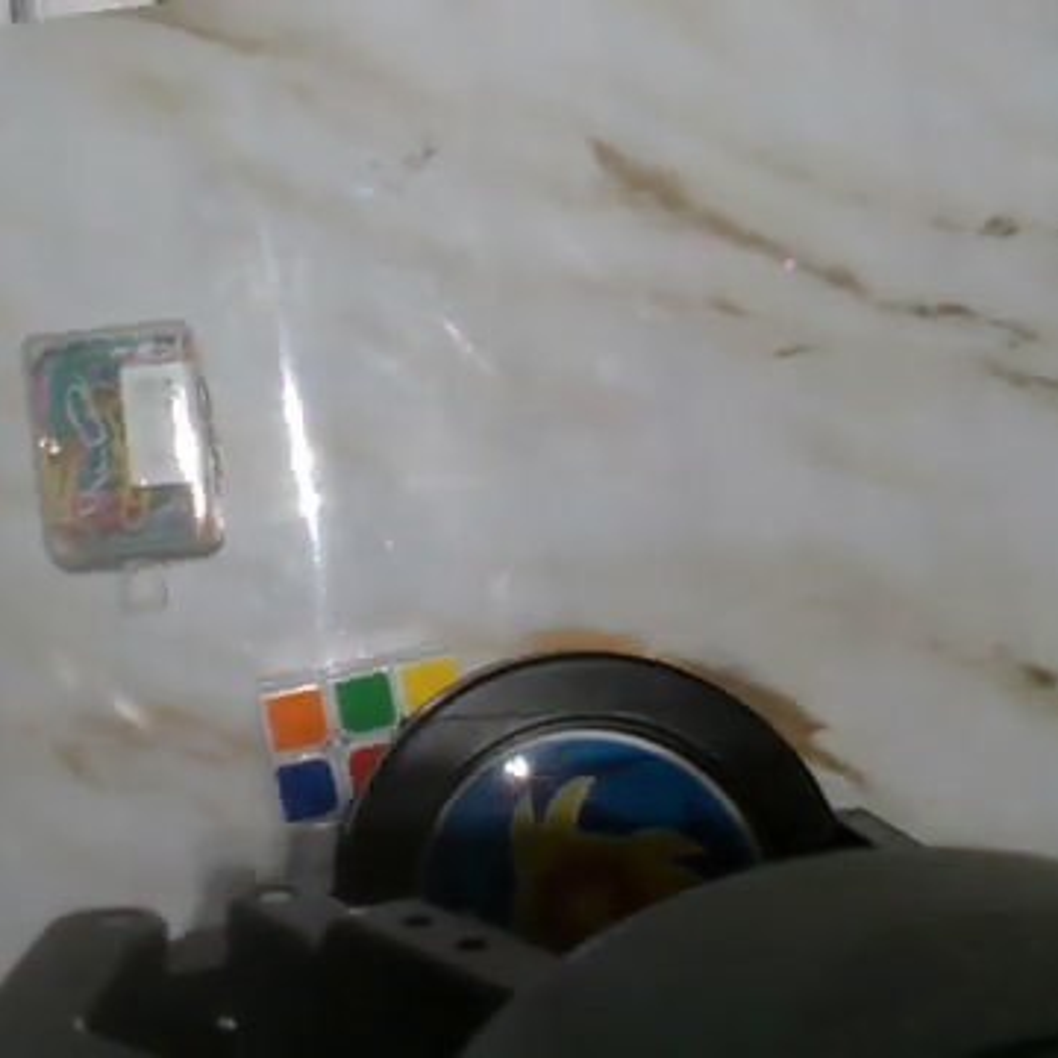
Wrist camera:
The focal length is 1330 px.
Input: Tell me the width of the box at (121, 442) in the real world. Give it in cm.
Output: It's about 5.3 centimetres across.
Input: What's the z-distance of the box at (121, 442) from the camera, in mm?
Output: 397 millimetres from the camera.
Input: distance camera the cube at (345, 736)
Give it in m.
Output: Somewhere near 0.359 metres.
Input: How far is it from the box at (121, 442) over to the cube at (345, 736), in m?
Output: Roughly 0.113 metres.
